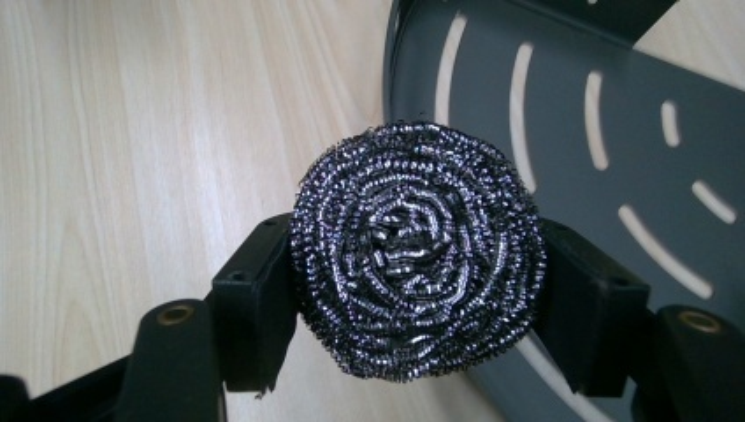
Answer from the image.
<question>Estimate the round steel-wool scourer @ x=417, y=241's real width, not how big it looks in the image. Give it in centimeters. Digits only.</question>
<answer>4.4</answer>
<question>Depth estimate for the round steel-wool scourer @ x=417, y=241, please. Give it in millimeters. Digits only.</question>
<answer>66</answer>
